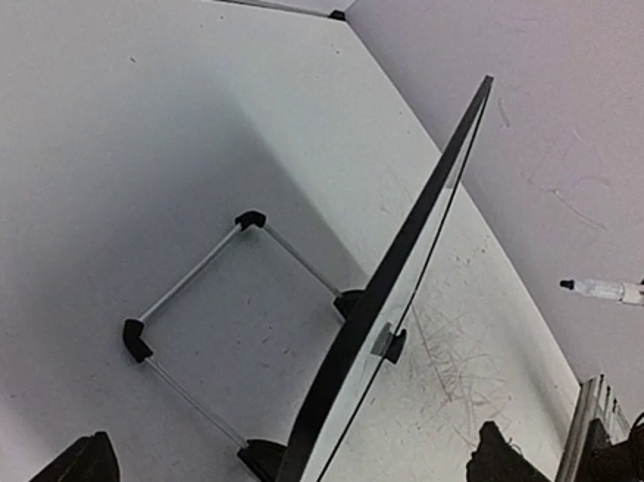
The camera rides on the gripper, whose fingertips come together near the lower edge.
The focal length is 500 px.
Prompt: How far should you strafe to line up with the white marker? I need it in mm. A rough figure will do.
Response: Right: 160 millimetres.

Prompt: What is the depth gap between the gripper fingertips and the white marker, along the approach direction only? I need it in mm. A rough figure will do.
Response: 104 millimetres.

